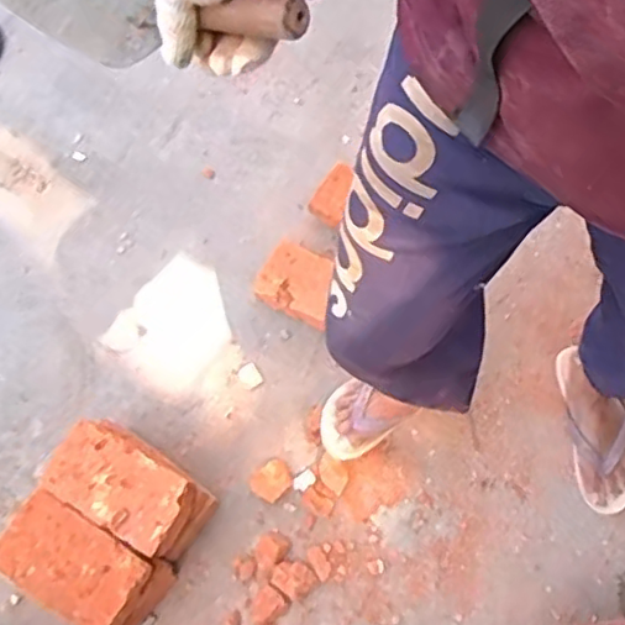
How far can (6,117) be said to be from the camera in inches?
58.76

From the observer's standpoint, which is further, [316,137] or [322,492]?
[316,137]

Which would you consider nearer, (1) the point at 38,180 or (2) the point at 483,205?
(2) the point at 483,205

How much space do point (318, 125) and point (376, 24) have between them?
0.816ft

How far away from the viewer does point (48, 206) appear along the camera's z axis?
1423 mm

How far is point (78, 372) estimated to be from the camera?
1300 mm

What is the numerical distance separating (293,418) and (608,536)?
1.671 feet

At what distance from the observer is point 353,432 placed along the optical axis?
3.559ft

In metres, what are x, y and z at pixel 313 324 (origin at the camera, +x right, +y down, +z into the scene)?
(0.004, 0.017, 1.237)

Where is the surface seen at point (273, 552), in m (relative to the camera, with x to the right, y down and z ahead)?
(-0.052, 0.349, 1.139)

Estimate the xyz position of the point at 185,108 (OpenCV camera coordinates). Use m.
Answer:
(-0.238, -0.393, 1.446)

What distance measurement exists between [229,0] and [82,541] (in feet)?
2.52

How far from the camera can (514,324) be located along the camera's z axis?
1.21m

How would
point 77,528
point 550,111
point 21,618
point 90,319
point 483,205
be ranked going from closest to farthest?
point 550,111 → point 483,205 → point 77,528 → point 21,618 → point 90,319

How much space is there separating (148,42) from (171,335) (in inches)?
29.11

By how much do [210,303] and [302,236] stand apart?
0.632ft

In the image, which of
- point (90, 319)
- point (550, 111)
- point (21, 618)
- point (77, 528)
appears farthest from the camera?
point (90, 319)

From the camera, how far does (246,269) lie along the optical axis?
1.32m

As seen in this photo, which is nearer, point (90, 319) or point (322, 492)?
point (322, 492)

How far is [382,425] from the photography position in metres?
1.08

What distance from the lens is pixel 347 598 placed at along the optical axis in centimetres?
111.4

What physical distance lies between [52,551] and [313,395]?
1.358 feet

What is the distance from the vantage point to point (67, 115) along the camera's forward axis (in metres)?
1.47
